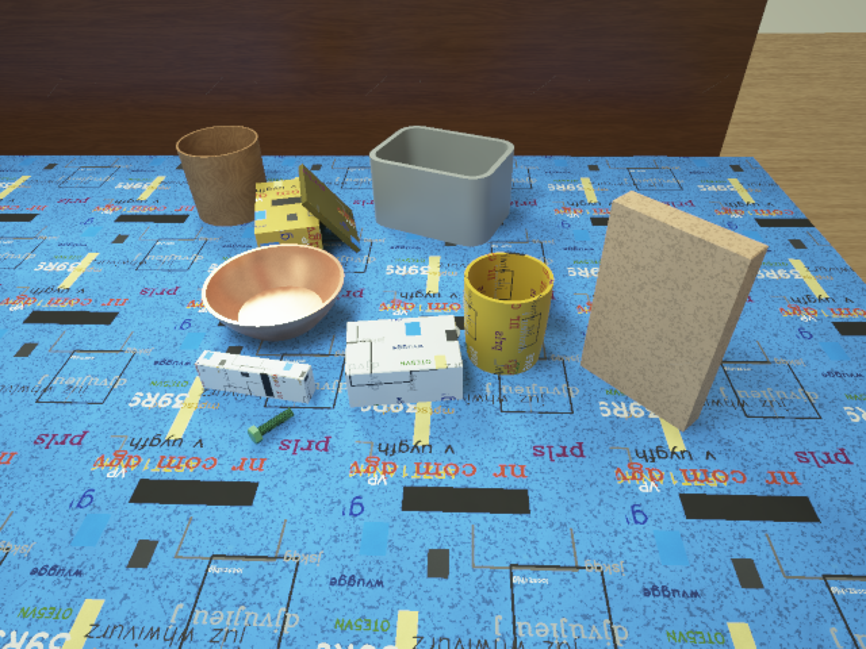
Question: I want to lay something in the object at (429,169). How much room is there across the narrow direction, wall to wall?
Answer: roughly 3.7 in

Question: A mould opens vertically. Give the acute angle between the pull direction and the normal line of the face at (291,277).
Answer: roughly 52°

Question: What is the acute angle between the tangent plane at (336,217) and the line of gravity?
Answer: roughly 37°

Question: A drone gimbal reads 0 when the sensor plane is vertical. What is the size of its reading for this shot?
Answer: roughly 40°

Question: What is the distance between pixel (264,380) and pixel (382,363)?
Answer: roughly 3.8 in

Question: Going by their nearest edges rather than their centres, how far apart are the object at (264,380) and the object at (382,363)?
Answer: roughly 1.1 in

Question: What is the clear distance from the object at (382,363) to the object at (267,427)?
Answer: roughly 1.7 in

